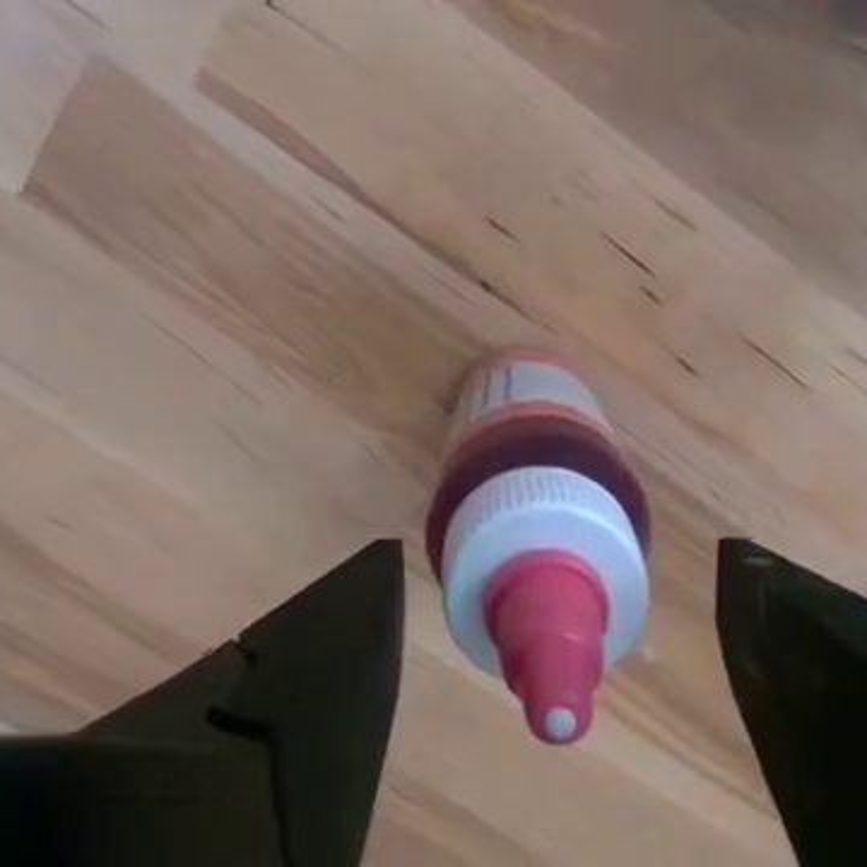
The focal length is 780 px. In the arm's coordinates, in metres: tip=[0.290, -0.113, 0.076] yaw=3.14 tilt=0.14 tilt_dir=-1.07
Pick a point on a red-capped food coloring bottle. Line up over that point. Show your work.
Red-capped food coloring bottle: at (538, 514)
Spot straight below the gripper: (563, 568)
Gap right in the picture ≈ -0.004 m
Gap up in the picture ≈ 0.013 m
Picture right, in the arm's axes = (cos(yaw), sin(yaw)) = (cos(3.14), sin(3.14)) = (-1.000, 0.002)
Picture up, in the arm's axes = (-sin(yaw), cos(yaw)) = (-0.002, -1.000)
Move = gap right · picture right + gap up · picture up = -0.004 · (-1.000, 0.002) + 0.013 · (-0.002, -1.000) = (0.004, -0.013) m
New position = tip + move = (0.290, -0.113) + (0.004, -0.013) = (0.294, -0.126) m
Length of the move = √(0.004² + (-0.013)²) = 0.014 m
Lined up to begin with (within 0.02 m)? 0.014 < 0.02, so yes
